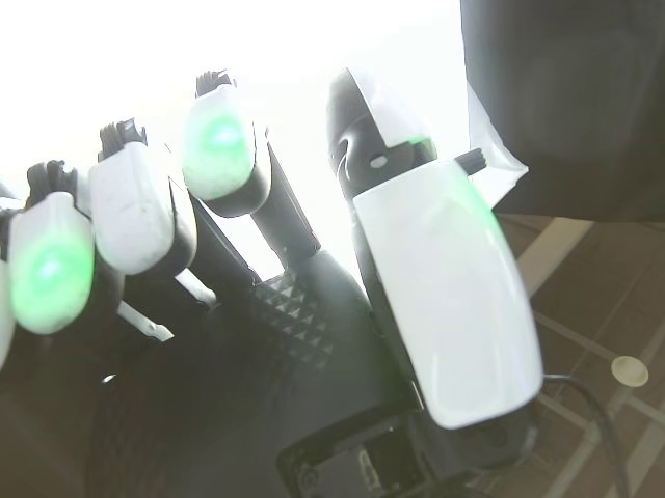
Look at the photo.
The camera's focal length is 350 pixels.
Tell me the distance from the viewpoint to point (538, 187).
75 centimeters

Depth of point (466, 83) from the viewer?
52 centimeters

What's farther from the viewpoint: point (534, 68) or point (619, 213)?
point (619, 213)

